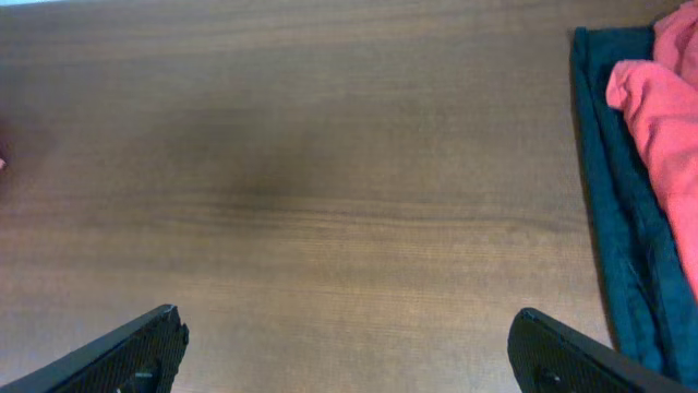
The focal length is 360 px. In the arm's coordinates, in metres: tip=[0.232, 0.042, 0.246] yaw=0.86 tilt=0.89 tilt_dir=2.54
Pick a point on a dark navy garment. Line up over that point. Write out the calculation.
Dark navy garment: at (652, 307)
Spot straight below the gripper: (383, 355)
Error right in the picture ~ 0.230 m
Error up in the picture ~ 0.036 m
Picture right, in the arm's axes = (cos(yaw), sin(yaw)) = (cos(0.86), sin(0.86)) = (0.652, 0.758)
Picture up, in the arm's axes = (-sin(yaw), cos(yaw)) = (-0.758, 0.652)
Move = error right * picture right + error up * picture up = 0.230 * (0.652, 0.758) + 0.036 * (-0.758, 0.652) = (0.123, 0.198) m
Goal = tip + move = (0.232, 0.042) + (0.123, 0.198) = (0.355, 0.240) m
Length of the move = sqrt(0.123**2 + 0.198**2) = 0.233 m
Lined up already (within 0.02 m)? 0.233 >= 0.02, so no
